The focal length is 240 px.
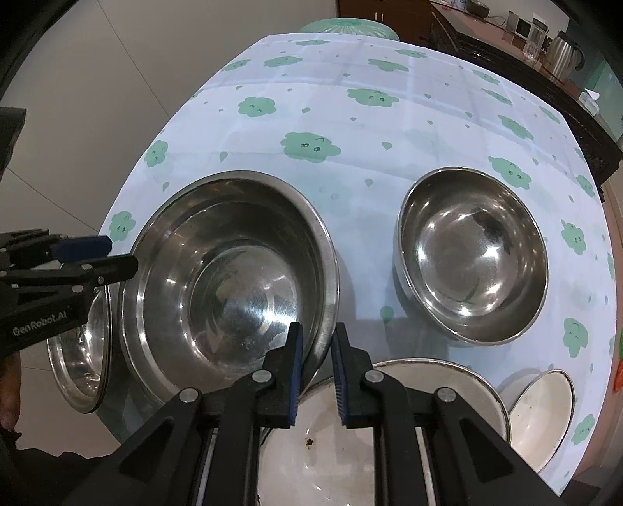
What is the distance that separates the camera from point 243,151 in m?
0.240

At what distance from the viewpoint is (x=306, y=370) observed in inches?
4.19

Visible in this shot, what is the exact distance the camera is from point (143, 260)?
160 millimetres

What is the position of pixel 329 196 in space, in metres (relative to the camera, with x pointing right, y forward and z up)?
(0.014, 0.209, 0.065)

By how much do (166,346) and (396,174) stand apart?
0.257 metres

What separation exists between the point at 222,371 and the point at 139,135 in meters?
0.651

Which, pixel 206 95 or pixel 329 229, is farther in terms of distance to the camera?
pixel 206 95

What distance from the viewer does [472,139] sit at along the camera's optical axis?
216 millimetres

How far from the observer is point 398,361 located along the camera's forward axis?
0.352 ft

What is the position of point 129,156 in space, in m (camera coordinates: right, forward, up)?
(-0.484, 0.437, 0.294)

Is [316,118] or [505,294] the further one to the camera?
[316,118]

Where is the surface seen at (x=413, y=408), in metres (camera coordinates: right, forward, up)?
(0.033, 0.065, -0.047)

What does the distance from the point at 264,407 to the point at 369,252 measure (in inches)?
5.96

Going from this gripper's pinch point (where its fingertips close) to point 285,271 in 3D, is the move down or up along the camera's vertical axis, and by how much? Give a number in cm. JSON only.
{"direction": "up", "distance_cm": 3.4}

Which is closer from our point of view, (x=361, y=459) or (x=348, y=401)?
(x=348, y=401)

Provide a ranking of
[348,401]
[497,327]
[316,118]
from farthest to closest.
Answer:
[316,118] → [497,327] → [348,401]

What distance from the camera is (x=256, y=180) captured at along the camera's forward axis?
0.150 m

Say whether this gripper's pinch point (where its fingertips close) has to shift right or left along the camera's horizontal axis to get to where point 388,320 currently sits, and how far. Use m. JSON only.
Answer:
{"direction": "right", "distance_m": 0.056}

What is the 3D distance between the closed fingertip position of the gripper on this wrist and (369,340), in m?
0.062

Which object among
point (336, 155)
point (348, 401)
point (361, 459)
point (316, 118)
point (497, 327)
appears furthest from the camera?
point (316, 118)

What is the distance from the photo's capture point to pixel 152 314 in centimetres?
16.3

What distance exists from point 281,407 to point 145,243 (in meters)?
0.169

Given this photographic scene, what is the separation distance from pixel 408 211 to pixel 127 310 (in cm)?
21.7

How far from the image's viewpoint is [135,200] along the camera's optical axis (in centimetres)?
24.6

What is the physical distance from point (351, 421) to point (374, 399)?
1.1cm

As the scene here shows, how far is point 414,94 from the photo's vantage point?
0.811 feet

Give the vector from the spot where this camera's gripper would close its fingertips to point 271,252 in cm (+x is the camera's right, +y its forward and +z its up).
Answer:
(-3.3, 5.2, 4.9)
